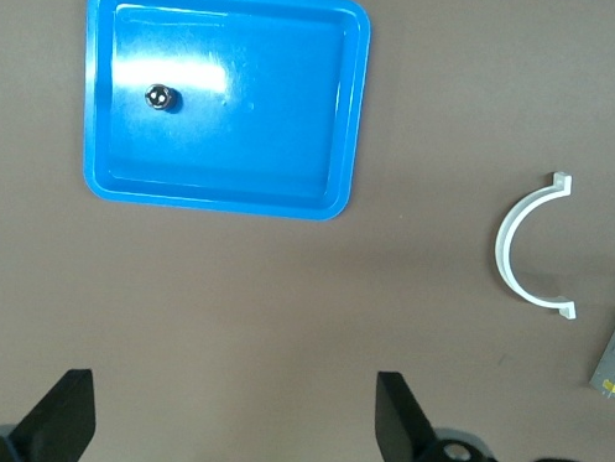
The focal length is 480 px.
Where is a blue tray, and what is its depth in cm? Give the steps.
Pixel: (259, 69)
Edge pixels: (86, 85), (359, 111)
Size in the image = sqrt((359 - 86)^2 + (111 - 85)^2) = 274 px
Real size: about 33.2 cm
Distance = focal length * real size / size in the image = 480 * 33.2 / 274 = 58.2 cm
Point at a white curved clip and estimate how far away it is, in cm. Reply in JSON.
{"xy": [562, 180], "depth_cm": 60.5}
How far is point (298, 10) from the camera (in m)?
0.560
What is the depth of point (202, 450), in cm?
70.8
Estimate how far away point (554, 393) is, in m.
0.689
